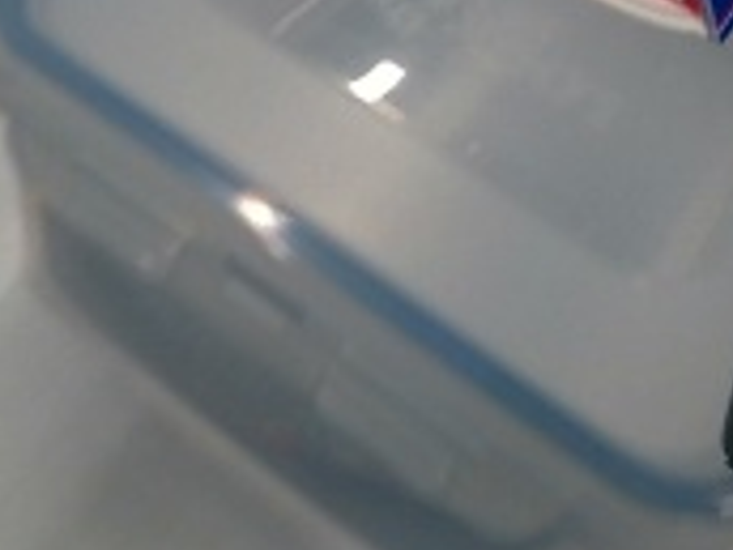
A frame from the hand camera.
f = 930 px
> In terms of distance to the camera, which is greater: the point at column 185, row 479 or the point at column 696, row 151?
point at column 185, row 479
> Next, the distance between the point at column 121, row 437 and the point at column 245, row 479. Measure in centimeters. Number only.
2.4
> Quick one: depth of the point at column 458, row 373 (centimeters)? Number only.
11.1
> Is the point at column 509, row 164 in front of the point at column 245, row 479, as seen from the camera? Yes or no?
yes
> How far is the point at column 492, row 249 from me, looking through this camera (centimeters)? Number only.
12.0
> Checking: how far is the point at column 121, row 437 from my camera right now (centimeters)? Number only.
16.2
